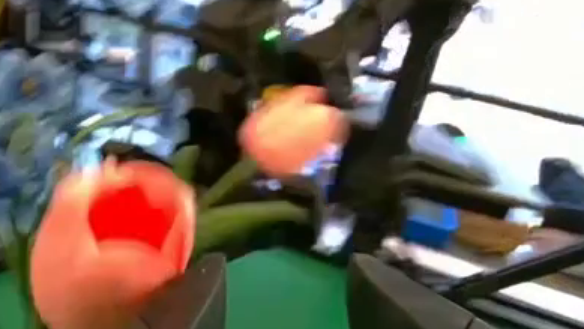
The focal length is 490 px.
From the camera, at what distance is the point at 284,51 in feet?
1.23

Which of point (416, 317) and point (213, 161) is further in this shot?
point (213, 161)

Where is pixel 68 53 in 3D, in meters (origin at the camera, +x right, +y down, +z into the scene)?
(-1.060, -0.528, 2.227)

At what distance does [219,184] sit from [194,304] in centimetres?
27.2

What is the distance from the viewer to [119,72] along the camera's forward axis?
2.19 m

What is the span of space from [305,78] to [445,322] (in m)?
0.35

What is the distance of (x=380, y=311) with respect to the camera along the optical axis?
83mm

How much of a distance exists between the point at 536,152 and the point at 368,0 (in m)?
3.24

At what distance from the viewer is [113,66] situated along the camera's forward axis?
222.7 centimetres

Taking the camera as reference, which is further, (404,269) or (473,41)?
(473,41)

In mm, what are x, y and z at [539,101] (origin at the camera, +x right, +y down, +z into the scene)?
(1570, -397, 3325)

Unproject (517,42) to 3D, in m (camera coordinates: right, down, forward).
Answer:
(1.401, -0.759, 3.276)

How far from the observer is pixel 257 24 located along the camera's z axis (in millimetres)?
380

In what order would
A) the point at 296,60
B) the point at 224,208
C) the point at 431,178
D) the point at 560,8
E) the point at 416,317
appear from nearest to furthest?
1. the point at 416,317
2. the point at 224,208
3. the point at 296,60
4. the point at 431,178
5. the point at 560,8

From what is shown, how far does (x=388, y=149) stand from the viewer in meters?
0.67

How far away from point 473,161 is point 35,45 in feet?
6.59

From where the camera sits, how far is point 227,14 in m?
0.40

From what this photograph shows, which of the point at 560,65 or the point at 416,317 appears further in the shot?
the point at 560,65

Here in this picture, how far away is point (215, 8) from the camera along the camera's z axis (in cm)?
41.4

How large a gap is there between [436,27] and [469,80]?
2.97 meters

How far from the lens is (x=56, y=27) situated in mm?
2590

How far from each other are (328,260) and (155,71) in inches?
68.10

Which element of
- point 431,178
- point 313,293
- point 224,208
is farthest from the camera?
point 431,178
